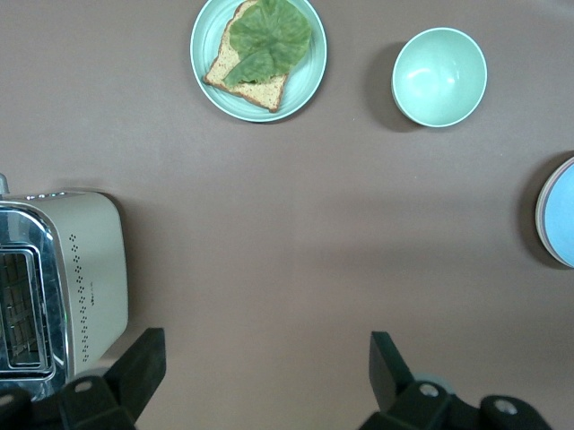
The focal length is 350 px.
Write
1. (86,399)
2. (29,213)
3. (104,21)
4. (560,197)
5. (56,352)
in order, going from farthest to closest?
(560,197) → (104,21) → (56,352) → (29,213) → (86,399)

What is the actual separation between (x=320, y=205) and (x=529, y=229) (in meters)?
0.353

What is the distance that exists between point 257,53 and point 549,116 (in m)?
0.466

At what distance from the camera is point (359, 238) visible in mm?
569

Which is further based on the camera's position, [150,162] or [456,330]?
[456,330]

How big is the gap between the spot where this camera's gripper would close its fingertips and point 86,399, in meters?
0.080

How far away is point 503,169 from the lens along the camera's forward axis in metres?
0.558

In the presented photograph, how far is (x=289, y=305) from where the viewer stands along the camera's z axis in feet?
1.912

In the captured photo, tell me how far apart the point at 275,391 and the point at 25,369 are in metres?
0.371

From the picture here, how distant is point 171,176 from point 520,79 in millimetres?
566

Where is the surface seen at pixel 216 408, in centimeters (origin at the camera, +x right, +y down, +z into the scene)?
(-12.9, 33.4, 60.9)

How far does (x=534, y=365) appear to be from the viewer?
610 millimetres

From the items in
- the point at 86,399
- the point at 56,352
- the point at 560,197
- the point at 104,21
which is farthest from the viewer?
the point at 560,197

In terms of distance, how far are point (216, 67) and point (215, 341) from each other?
17.28 inches

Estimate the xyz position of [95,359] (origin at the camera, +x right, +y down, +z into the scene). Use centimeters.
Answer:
(-26.0, 18.9, 46.1)

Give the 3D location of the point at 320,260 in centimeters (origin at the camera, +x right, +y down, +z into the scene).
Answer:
(5.1, 6.8, 57.2)

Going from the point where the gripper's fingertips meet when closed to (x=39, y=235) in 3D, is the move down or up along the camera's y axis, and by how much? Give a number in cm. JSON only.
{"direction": "up", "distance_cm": 4.4}

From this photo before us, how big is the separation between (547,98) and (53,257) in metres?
0.728

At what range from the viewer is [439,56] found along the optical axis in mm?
513

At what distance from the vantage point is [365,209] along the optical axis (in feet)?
1.843

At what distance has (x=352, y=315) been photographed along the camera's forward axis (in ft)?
1.931

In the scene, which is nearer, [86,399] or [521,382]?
[86,399]

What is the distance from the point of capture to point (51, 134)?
20.95 inches

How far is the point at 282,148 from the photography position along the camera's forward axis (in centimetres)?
54.4

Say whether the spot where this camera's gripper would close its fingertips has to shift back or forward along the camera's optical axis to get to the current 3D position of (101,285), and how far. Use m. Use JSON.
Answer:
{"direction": "forward", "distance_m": 0.310}

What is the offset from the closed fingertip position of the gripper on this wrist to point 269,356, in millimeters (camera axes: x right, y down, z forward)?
(-25, 174, 432)

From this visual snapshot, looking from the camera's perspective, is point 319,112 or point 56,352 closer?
point 56,352
